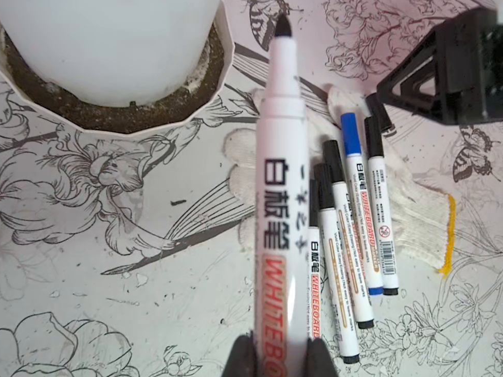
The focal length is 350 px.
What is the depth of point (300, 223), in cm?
7.9
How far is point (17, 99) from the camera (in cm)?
23.0
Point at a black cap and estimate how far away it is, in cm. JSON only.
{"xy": [375, 143], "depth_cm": 29.3}
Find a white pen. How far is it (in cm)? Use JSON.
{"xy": [282, 127], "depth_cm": 7.9}
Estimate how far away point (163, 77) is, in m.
0.233
